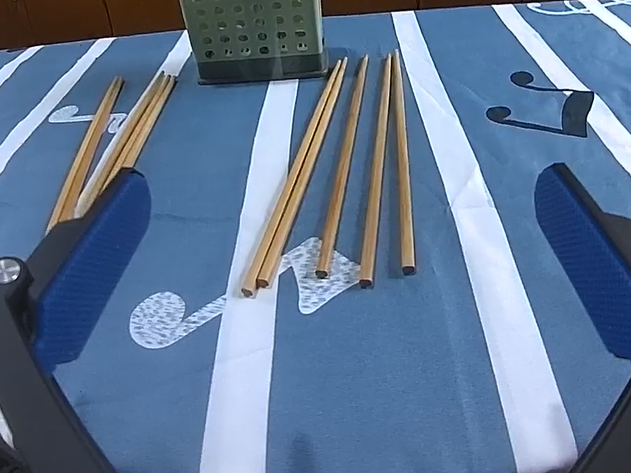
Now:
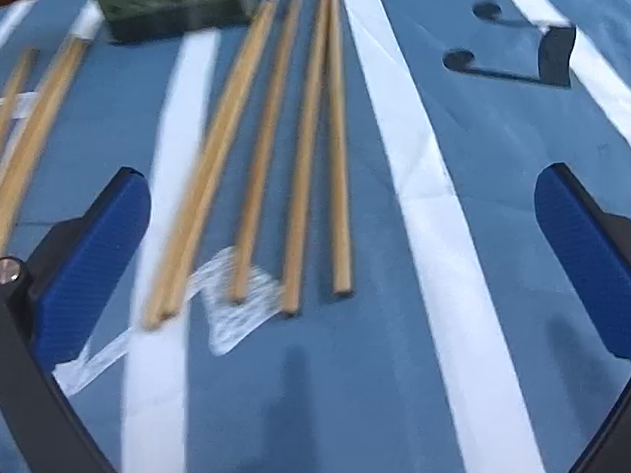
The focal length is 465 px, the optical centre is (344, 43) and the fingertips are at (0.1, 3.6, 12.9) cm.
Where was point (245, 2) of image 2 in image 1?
[322, 60]
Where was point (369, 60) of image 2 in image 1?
[426, 111]
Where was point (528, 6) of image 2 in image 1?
[556, 76]
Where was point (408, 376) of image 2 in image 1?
[458, 336]
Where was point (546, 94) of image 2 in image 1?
[567, 141]
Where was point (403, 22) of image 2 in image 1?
[453, 84]
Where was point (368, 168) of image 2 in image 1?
[427, 187]
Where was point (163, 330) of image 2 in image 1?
[256, 296]
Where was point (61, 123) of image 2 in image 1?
[153, 140]
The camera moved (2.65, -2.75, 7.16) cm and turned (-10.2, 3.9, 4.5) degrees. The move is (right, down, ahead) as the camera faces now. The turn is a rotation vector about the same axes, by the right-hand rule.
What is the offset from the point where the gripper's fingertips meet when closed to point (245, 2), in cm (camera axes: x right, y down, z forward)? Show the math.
Same point in image 1: (322, 60)
Lens distortion: small
Without the rotation = (322, 60) rotated by (10.2, -3.9, -4.5) degrees = (288, -20)
Parallax in x = 288 − 245 = 43 px
Pixels from centre = 288 − 344 = -56 px
Depth = (focal length × move right − pixels from centre × move ahead) / parallax = (465 × 2.65 − (-56) × 7.16) / 43 = (1232.25 − (-400.96)) / 43 = 1633.21 / 43 = 38.0 cm
Right of the camera = (x − centre x) × depth / focal length = (245 − 344) × 38.0 / 465 = -8.1 cm
Down from the camera = (y − centre y) × depth / focal length = (2 − 43) × 38.0 / 465 = -3.4 cm
From the fingertips = (right, down, depth) − fingertips = (-8.1, -3.4, 38.0) − (0.1, 3.6, 12.9) = (-8.2, -7.0, 25.1) cm
Between the fingers? no
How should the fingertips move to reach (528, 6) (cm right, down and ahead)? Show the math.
Same point in image 1: (556, 76)
Lens distortion: too large to triangulate
Depth ≈ 34.6 cm
Right of the camera ≈ 14.6 cm
Down from the camera ≈ -2.9 cm
From the fingertips = (right, down, depth) − fingertips = (14.6, -2.9, 34.6) − (0.1, 3.6, 12.9) = (14.5, -6.5, 21.7) cm
Between the fingers? no
